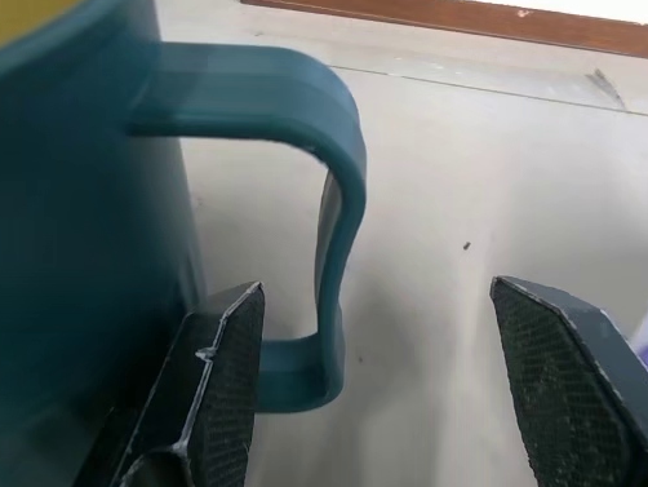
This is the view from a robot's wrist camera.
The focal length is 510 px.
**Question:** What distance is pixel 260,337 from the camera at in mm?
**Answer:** 91mm

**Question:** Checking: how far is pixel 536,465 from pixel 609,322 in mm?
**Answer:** 27mm

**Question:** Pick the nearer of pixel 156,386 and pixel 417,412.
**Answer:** pixel 156,386

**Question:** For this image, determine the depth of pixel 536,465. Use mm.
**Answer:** 82mm

